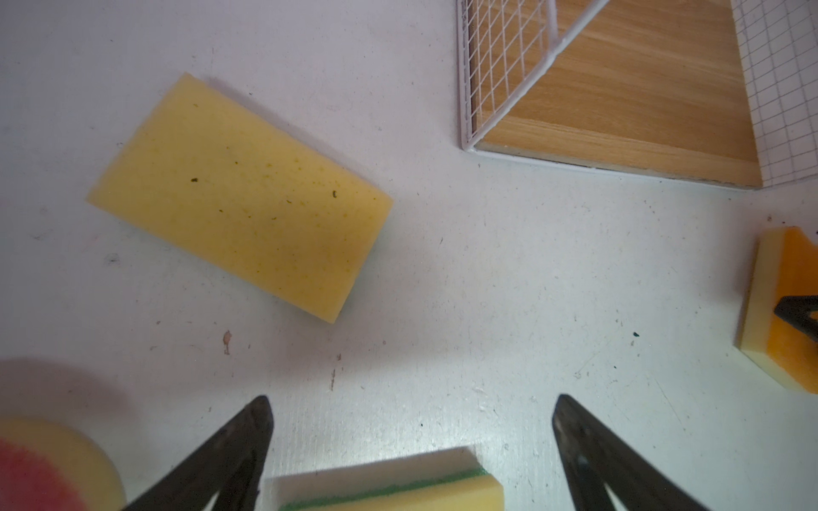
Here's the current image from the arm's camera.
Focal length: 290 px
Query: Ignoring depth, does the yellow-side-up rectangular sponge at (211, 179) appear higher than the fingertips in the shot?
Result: Yes
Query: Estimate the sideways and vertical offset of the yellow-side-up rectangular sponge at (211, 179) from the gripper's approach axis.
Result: 93 mm to the left and 56 mm up
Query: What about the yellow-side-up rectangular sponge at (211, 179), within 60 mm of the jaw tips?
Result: No
